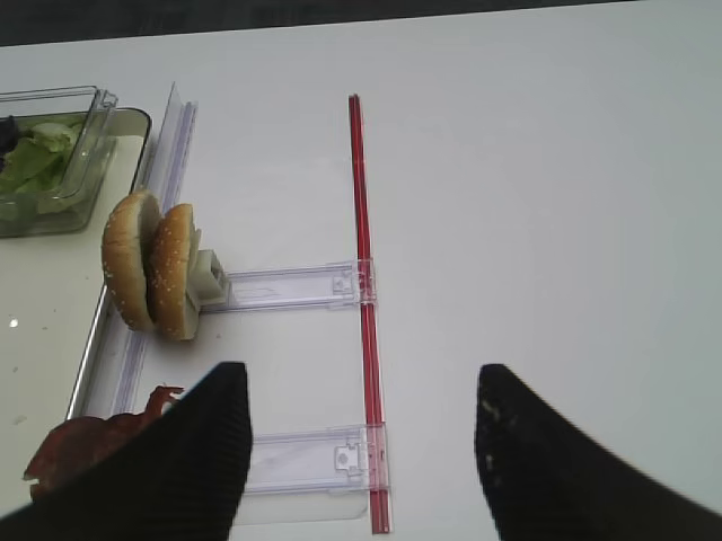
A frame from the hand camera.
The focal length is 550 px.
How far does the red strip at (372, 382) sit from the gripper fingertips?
The red strip at (372, 382) lies roughly 24.6 cm from the fingertips.

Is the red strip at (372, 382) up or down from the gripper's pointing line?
To aim directly at the red strip at (372, 382), the end effector must shift, in its own frame, down.

